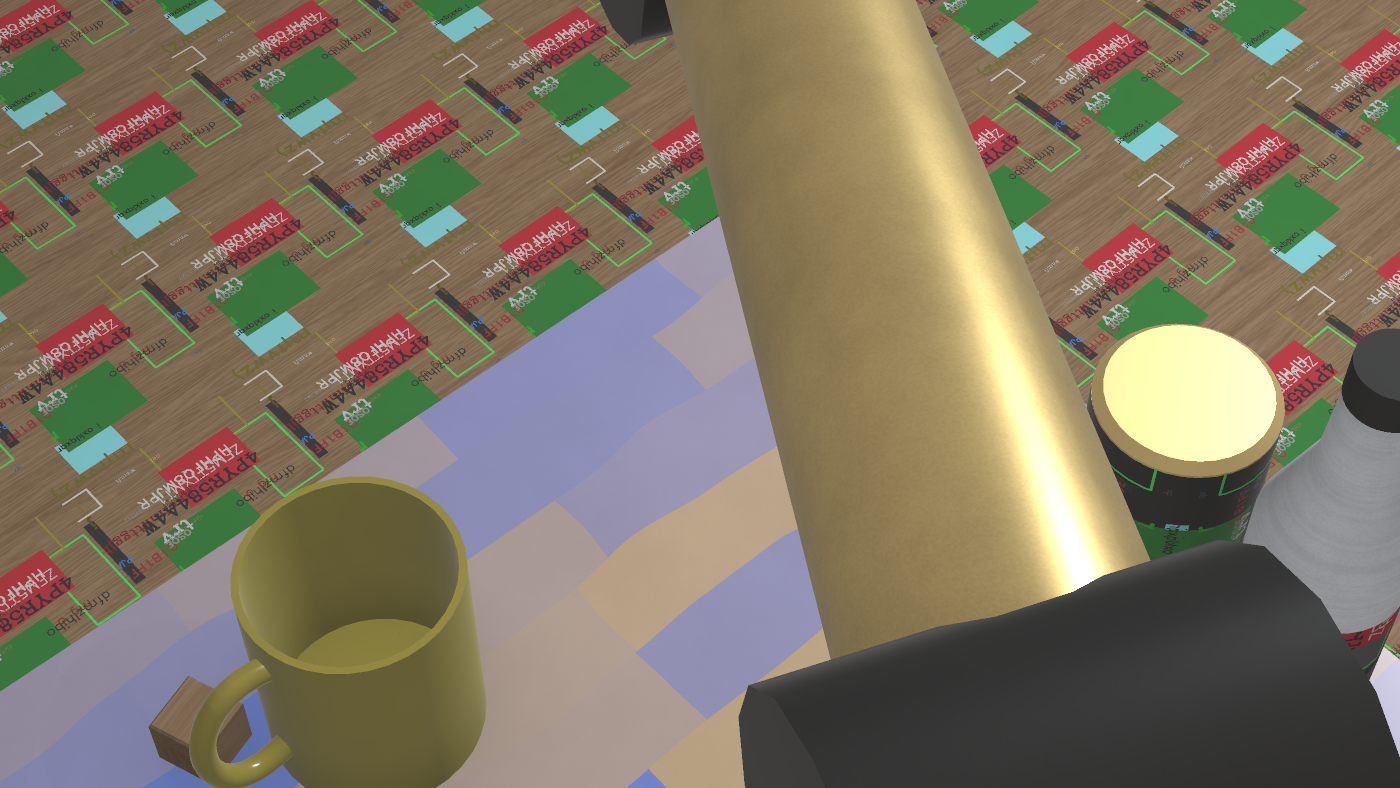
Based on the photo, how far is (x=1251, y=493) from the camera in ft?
3.045

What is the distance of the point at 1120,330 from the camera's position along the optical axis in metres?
2.102

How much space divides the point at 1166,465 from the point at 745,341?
0.783 ft

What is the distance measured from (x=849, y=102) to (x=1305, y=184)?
171.6 cm

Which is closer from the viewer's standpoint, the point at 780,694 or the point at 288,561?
the point at 780,694

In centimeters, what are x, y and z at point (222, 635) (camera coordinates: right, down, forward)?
(-19.6, 9.9, 98.3)

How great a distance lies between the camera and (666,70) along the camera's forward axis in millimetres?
2297

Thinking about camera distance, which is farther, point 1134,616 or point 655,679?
point 655,679

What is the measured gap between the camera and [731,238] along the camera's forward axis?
58.6 centimetres

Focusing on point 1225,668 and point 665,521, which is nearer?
point 1225,668

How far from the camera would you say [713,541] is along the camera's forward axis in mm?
1011

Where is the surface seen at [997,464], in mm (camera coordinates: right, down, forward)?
(58, 14, 470)

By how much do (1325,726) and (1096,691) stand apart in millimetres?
39

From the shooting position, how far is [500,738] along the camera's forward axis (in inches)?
37.56

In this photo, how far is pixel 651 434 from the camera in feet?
3.430

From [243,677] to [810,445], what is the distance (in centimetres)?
42.2

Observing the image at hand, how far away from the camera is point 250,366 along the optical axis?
6.817 feet

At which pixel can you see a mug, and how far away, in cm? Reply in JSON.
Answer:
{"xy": [348, 609], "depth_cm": 97.3}
